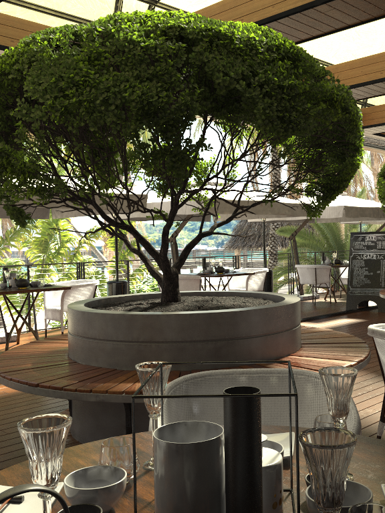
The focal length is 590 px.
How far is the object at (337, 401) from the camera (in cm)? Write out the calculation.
Edges: (348, 367), (337, 427)
True size ≈ 13.0 cm
Apparent size = √((348 - 337)² + (427 - 367)²) = 61 px
Distance = focal length × true size / apparent size = 590 × 13.0 / 61 = 125.7 cm
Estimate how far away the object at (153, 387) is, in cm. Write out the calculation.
Edges: (152, 361), (152, 470)
True size ≈ 24.5 cm
Apparent size = 470 - 361 = 109 px
Distance = focal length × true size / apparent size = 590 × 24.5 / 109 = 132.6 cm
